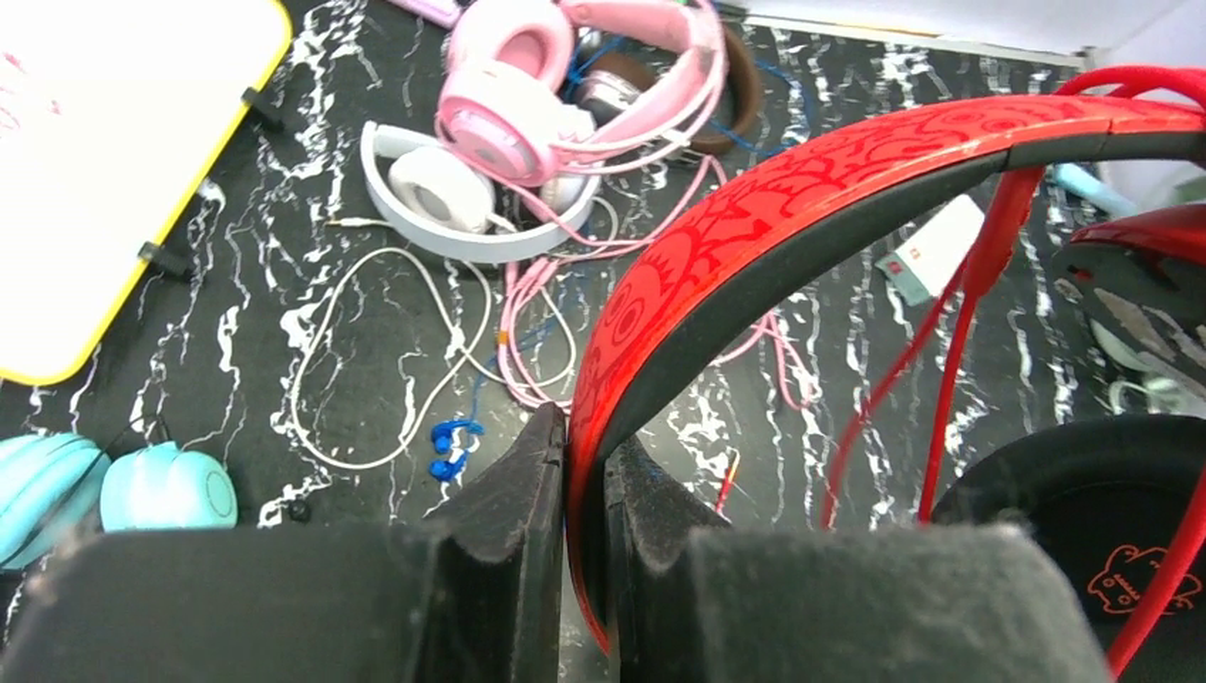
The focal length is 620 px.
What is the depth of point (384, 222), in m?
0.52
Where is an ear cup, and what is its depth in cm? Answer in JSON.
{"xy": [437, 185], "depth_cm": 47.2}
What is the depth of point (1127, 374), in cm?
64.6
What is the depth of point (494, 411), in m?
0.51
